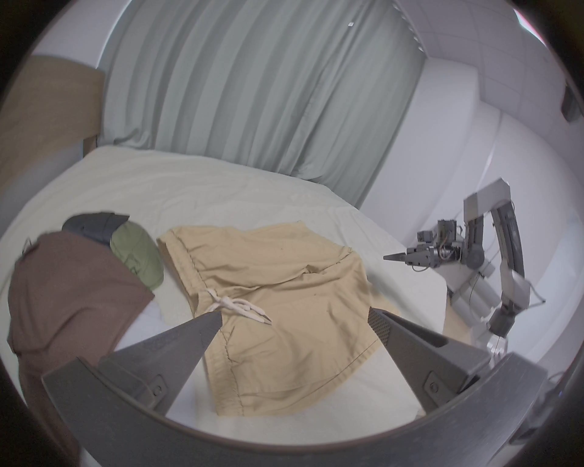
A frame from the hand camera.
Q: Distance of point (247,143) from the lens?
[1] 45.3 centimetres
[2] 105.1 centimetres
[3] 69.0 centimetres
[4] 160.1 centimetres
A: 2
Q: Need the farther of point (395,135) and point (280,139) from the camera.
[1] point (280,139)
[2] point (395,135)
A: 2
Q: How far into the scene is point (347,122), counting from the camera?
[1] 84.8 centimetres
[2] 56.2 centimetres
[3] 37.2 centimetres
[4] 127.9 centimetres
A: 4
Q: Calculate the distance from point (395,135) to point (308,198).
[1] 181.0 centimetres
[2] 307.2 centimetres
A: 1
